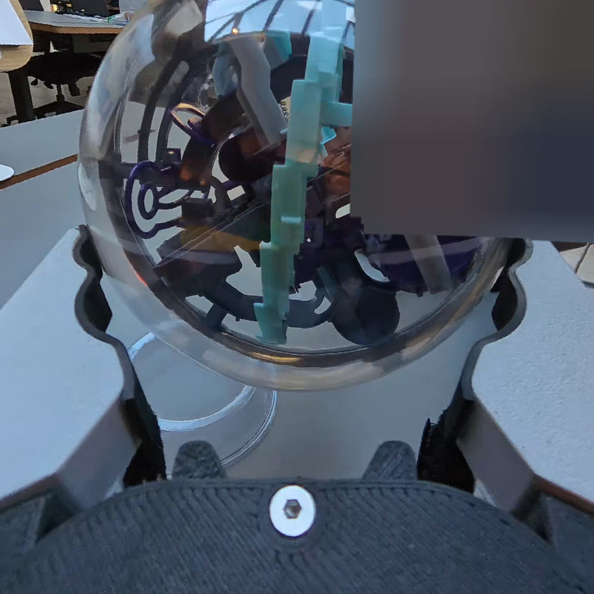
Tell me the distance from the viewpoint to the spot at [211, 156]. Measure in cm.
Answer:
~10.6 centimeters
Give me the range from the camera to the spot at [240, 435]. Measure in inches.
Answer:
~9.6 inches
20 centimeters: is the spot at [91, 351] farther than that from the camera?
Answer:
no
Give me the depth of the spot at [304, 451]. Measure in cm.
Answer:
~24.2 centimeters
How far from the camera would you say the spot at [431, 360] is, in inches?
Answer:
~12.3 inches
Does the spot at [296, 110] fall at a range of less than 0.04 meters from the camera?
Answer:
no
